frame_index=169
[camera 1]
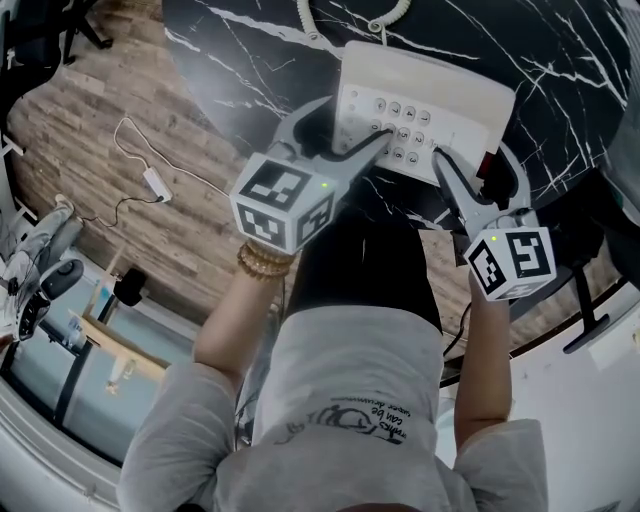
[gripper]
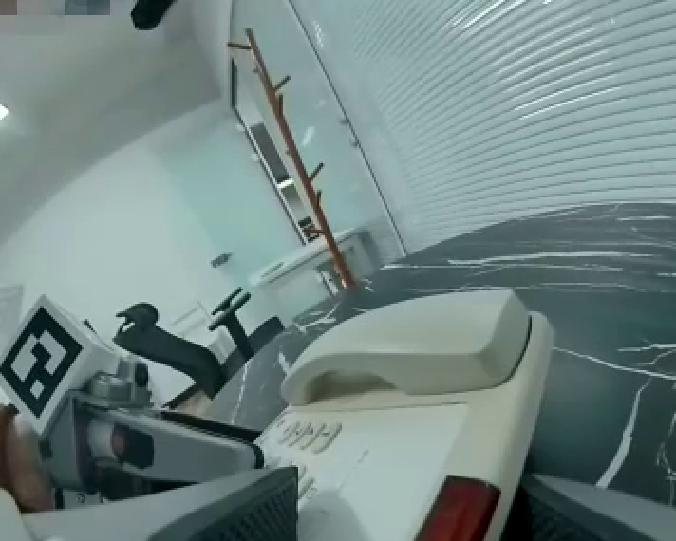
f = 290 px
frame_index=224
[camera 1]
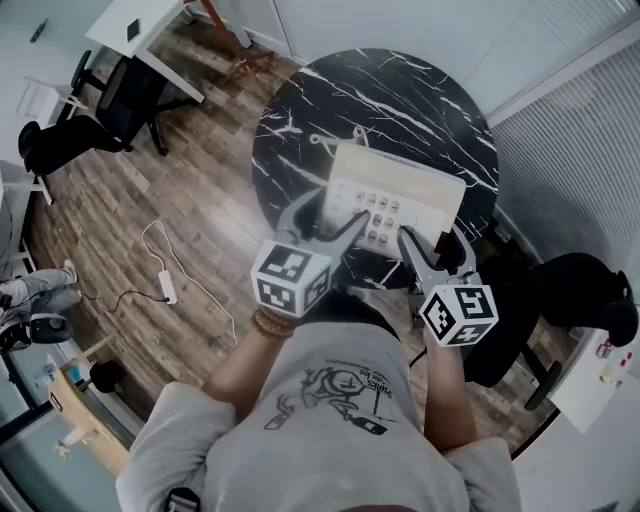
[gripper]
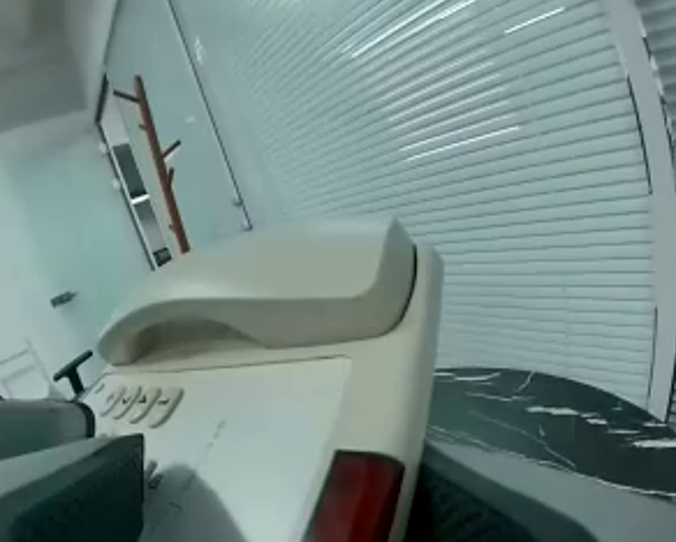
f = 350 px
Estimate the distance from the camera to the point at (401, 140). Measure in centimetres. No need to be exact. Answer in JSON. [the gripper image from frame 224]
{"answer_cm": 71}
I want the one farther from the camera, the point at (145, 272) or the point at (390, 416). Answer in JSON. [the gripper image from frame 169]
{"answer": "point at (145, 272)"}
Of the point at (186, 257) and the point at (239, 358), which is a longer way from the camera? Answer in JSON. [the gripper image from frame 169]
{"answer": "point at (186, 257)"}
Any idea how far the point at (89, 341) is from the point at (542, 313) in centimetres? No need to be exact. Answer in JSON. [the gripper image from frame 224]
{"answer_cm": 335}
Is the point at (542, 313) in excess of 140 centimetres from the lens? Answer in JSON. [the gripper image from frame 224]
{"answer": false}
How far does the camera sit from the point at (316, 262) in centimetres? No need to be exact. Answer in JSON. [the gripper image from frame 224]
{"answer_cm": 10}
